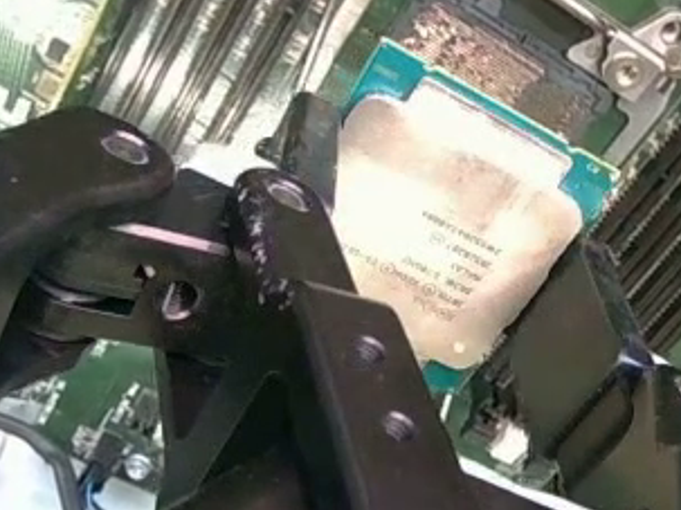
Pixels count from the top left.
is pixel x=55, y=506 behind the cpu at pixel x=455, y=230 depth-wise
Yes
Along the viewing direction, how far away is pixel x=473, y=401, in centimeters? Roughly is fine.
24 cm
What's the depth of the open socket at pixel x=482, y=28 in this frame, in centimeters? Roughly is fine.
20 cm
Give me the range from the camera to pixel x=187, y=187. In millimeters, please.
113 mm
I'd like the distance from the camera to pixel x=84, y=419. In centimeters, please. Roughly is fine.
26 cm
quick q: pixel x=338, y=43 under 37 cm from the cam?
Yes
